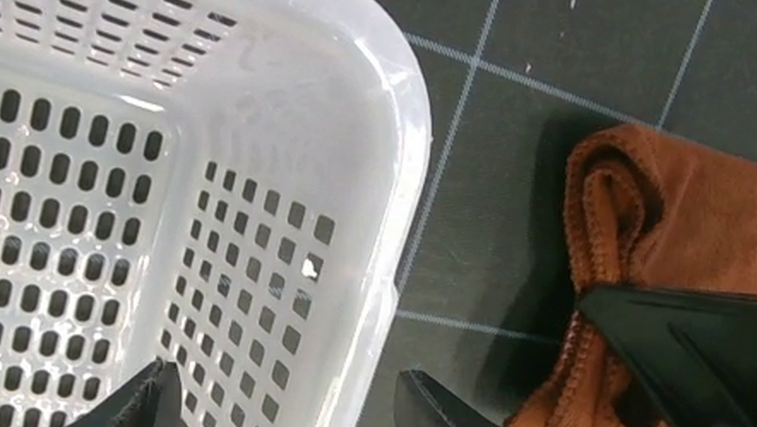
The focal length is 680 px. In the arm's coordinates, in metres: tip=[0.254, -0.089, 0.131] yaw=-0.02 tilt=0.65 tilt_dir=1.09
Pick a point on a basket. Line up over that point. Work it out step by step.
Basket: pixel (81, 134)
Spot straight below the gripper: (218, 292)
Error right in the image ~ -0.036 m
Error up in the image ~ 0.046 m
Image right, in the arm's axes = (cos(yaw), sin(yaw)) = (cos(-0.02), sin(-0.02)) = (1.000, -0.020)
Image up, in the arm's axes = (-sin(yaw), cos(yaw)) = (0.020, 1.000)
Move = error right * image right + error up * image up = -0.036 * (1.000, -0.020) + 0.046 * (0.020, 1.000) = (-0.035, 0.047) m
Target = tip + move = (0.254, -0.089) + (-0.035, 0.047) = (0.219, -0.042) m
Distance to move = sqrt((-0.035)**2 + 0.047**2) = 0.059 m
Lined up to begin with (within 0.02 m)? 0.059 >= 0.02, so no
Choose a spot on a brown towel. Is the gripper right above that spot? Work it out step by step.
Brown towel: pixel (663, 211)
Spot straight below the gripper: (218, 292)
Error right in the image ~ 0.184 m
Error up in the image ~ 0.015 m
Image right, in the arm's axes = (cos(yaw), sin(yaw)) = (cos(-0.02), sin(-0.02)) = (1.000, -0.020)
Image up, in the arm's axes = (-sin(yaw), cos(yaw)) = (0.020, 1.000)
Move = error right * image right + error up * image up = 0.184 * (1.000, -0.020) + 0.015 * (0.020, 1.000) = (0.184, 0.011) m
Target = tip + move = (0.254, -0.089) + (0.184, 0.011) = (0.438, -0.078) m
Distance to move = sqrt(0.184**2 + 0.011**2) = 0.184 m
Lined up (within 0.02 m)? 0.184 >= 0.02, so no
